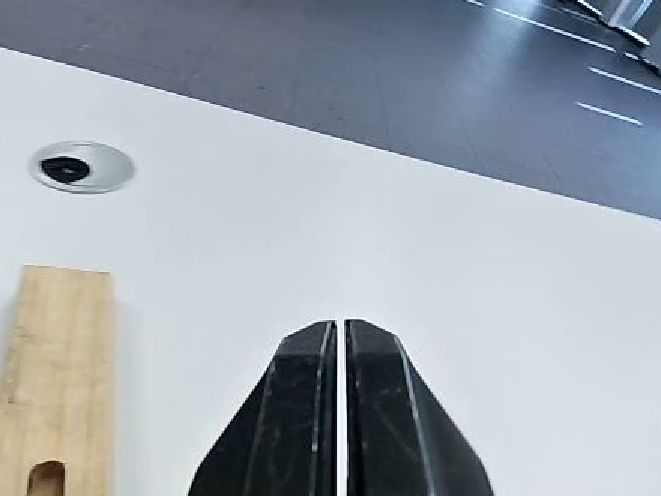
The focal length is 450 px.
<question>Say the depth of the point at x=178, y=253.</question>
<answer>Estimated at 275 millimeters.</answer>
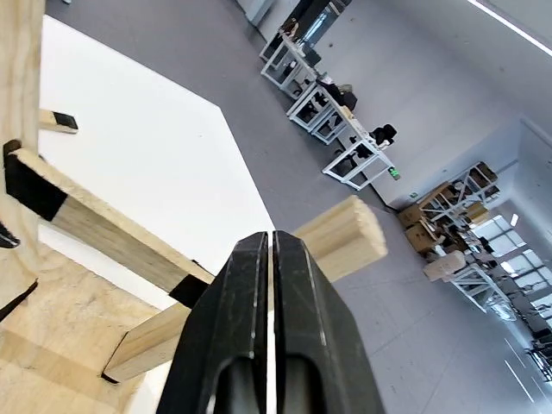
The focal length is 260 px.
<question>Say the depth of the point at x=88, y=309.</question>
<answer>Estimated at 214 millimeters.</answer>
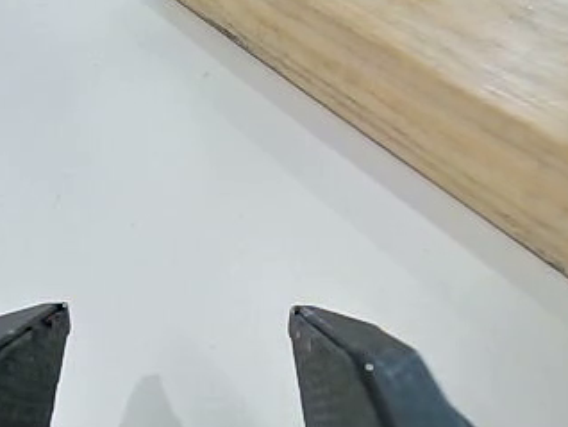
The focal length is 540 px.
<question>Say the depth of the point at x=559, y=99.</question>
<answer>Estimated at 148 millimeters.</answer>
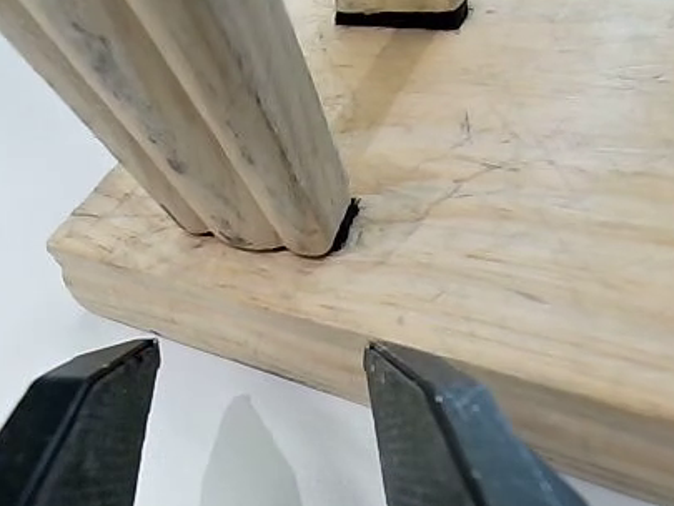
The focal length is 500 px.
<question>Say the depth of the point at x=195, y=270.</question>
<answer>Estimated at 118 millimeters.</answer>
